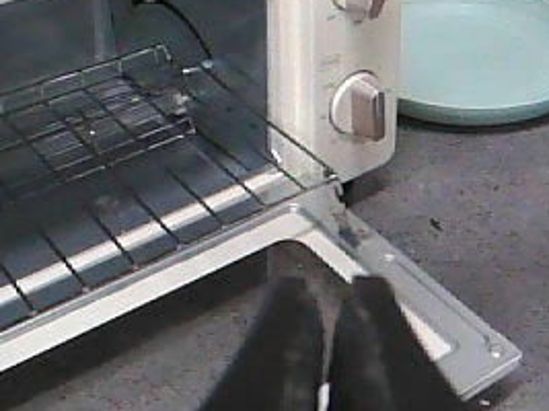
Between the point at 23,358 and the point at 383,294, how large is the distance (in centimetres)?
36.9

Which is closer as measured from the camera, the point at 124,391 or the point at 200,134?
the point at 124,391

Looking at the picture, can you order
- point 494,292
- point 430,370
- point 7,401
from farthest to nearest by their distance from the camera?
point 494,292 > point 7,401 > point 430,370

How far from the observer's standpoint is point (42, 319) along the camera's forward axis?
0.47 m

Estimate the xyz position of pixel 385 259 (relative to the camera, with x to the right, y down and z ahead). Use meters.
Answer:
(0.054, 0.026, 0.499)

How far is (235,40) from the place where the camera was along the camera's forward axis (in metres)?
0.55

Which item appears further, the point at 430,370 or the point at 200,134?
the point at 200,134

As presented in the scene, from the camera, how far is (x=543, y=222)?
582 millimetres

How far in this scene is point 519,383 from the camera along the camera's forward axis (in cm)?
48.5

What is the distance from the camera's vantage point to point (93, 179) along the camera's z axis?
558 millimetres

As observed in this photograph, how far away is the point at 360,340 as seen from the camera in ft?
0.32

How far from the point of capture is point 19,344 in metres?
0.46

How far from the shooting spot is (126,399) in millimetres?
481

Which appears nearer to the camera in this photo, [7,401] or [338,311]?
[338,311]

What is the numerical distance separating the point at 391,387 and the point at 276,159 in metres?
0.46

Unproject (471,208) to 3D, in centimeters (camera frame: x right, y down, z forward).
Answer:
(11.5, 0.2, 59.3)

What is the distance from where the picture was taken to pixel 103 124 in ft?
1.98

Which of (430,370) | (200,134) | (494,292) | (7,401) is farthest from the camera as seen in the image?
(200,134)

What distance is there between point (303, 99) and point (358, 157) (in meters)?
0.06

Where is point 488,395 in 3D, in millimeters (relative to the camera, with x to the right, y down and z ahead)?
(99, 86, 480)

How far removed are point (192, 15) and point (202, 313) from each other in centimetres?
16.8

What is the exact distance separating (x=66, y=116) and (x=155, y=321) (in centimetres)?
15.5

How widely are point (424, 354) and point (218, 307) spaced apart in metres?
0.43
